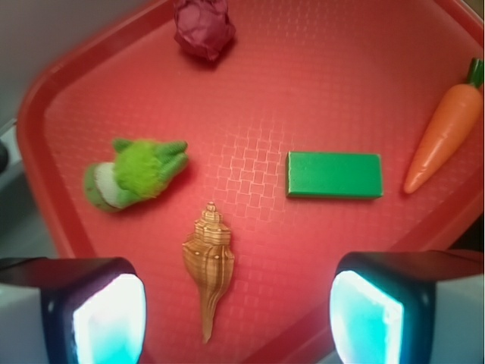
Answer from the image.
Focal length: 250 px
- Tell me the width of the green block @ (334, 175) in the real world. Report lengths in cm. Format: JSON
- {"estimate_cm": 3.0}
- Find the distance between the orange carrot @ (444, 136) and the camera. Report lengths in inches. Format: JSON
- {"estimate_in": 6.2}
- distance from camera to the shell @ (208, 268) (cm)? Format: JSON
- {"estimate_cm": 14.1}
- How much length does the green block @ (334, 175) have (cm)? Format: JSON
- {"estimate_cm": 6.2}
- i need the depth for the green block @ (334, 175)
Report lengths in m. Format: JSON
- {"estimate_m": 0.161}
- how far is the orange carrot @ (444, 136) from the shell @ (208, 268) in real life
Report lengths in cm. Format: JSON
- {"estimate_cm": 17.7}
